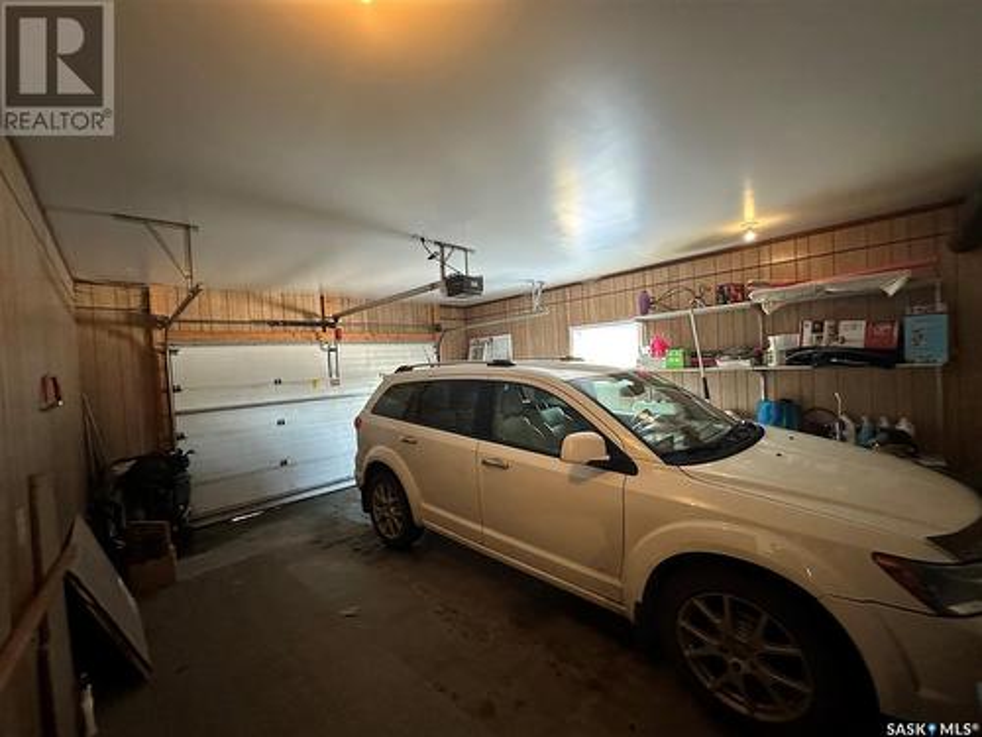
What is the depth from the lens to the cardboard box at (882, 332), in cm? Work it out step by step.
Opposite edges: (865, 334), (899, 334)
Real size across the line of sight ≈ 27.9 cm
Size in the image = 899 - 865 = 34 px
Focal length ≈ 400 px
Depth = focal length * real size / size in the image = 400 * 27.9 / 34 = 328.2 cm
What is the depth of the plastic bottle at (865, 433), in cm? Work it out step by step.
Opposite edges: (869, 415), (863, 446)
Real size across the line of sight ≈ 26.6 cm
Size in the image = sqrt((869 - 863)^2 + (446 - 415)^2) = 32 px
Depth = focal length * real size / size in the image = 400 * 26.6 / 32 = 332.5 cm
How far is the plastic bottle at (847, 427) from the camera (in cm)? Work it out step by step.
Opposite edges: (846, 413), (848, 442)
Real size across the line of sight ≈ 25.3 cm
Size in the image = sqrt((848 - 846)^2 + (442 - 413)^2) = 29 px
Depth = focal length * real size / size in the image = 400 * 25.3 / 29 = 349.0 cm
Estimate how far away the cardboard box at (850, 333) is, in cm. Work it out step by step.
Opposite edges: (837, 333), (866, 333)
Real size across the line of sight ≈ 24.6 cm
Size in the image = 866 - 837 = 29 px
Depth = focal length * real size / size in the image = 400 * 24.6 / 29 = 339.3 cm
